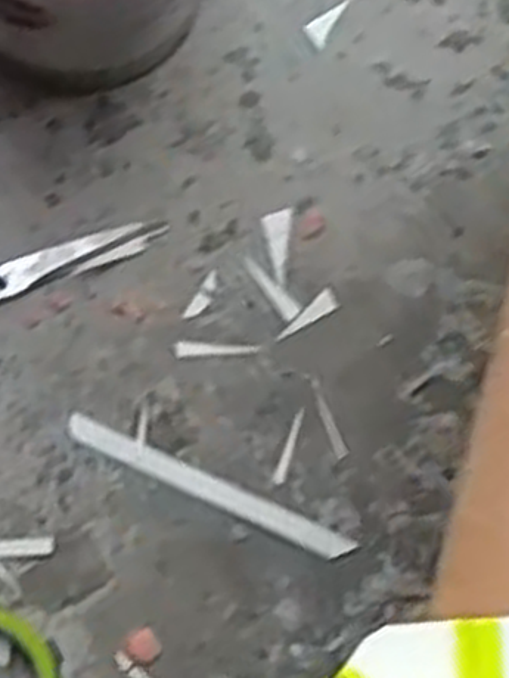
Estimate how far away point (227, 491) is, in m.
0.683
